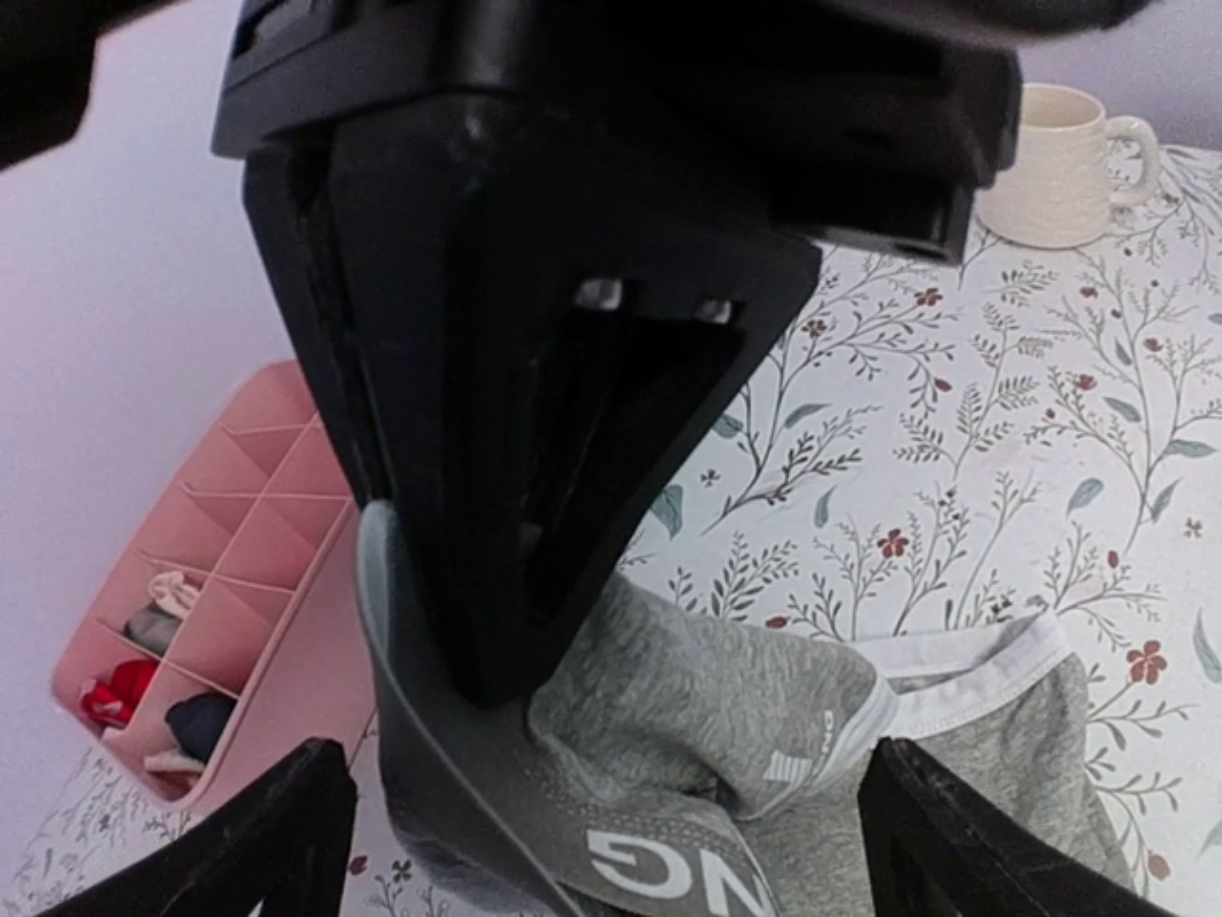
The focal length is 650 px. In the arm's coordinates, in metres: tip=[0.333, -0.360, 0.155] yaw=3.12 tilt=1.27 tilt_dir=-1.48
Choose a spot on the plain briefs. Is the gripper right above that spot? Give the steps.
Plain briefs: at (1039, 757)
Where the gripper would land: (757, 883)
Gap right in the picture ≈ 0.103 m
Gap up in the picture ≈ 0.016 m
Picture right, in the arm's axes = (cos(yaw), sin(yaw)) = (cos(3.12), sin(3.12)) = (-1.000, 0.022)
Picture up, in the arm's axes = (-sin(yaw), cos(yaw)) = (-0.022, -1.000)
Move = gap right * picture right + gap up * picture up = 0.103 * (-1.000, 0.022) + 0.016 * (-0.022, -1.000) = (-0.103, -0.014) m
Target = tip + move = (0.333, -0.360) + (-0.103, -0.014) = (0.230, -0.374) m
Distance to move = sqrt((-0.103)^2 + (-0.014)^2) = 0.104 m
Lined up (within 0.02 m)? 0.104 >= 0.02, so no
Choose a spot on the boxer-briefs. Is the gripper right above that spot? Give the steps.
Boxer-briefs: at (671, 713)
Where the gripper would land: (757, 883)
Gap right in the picture ≈ 0.007 m (as if seen from straight overhead; perspective puts the point's pixel left of the landing spot)
Gap up in the picture ≈ 0.017 m
Picture right, in the arm's axes = (cos(yaw), sin(yaw)) = (cos(3.12), sin(3.12)) = (-1.000, 0.022)
Picture up, in the arm's axes = (-sin(yaw), cos(yaw)) = (-0.022, -1.000)
Move = gap right * picture right + gap up * picture up = 0.007 * (-1.000, 0.022) + 0.017 * (-0.022, -1.000) = (-0.007, -0.017) m
Target = tip + move = (0.333, -0.360) + (-0.007, -0.017) = (0.326, -0.377) m
Distance to move = sqrt((-0.007)^2 + (-0.017)^2) = 0.018 m
Lined up (within 0.02 m)? 0.018 < 0.02, so yes
